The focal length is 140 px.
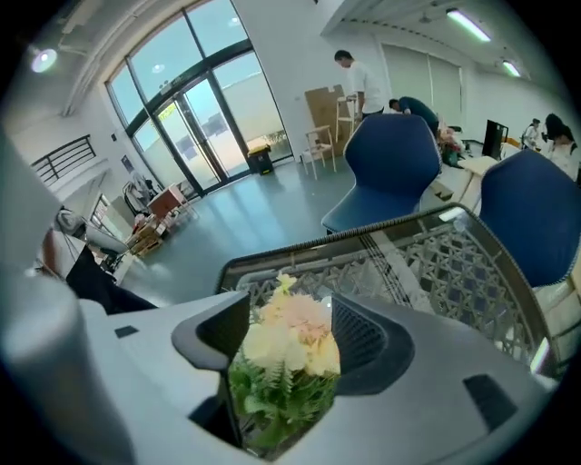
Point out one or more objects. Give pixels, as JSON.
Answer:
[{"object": "flowers", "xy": [286, 350]}]

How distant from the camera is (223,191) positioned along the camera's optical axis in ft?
9.74

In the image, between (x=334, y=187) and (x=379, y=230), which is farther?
(x=334, y=187)

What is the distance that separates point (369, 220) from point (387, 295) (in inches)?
18.81

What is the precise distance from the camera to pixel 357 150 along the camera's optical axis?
61.2cm

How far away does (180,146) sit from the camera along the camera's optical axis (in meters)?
2.38

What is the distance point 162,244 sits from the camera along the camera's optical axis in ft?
7.58

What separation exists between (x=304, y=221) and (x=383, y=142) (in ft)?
3.40

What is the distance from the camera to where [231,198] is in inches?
98.12

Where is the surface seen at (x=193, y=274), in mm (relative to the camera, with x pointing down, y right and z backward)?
(553, -1183, -1450)

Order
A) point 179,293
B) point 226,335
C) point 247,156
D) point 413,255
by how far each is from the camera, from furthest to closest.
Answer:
1. point 247,156
2. point 179,293
3. point 413,255
4. point 226,335

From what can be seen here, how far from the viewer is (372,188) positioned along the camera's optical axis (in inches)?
27.09

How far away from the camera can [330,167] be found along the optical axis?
212.8 centimetres

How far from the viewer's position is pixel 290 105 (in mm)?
2029

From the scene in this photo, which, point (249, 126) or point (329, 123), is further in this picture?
point (249, 126)

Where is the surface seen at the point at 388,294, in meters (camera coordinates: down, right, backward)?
(0.103, 0.158, -0.178)

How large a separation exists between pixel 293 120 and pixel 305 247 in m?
2.88

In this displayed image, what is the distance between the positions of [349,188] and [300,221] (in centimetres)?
77.3
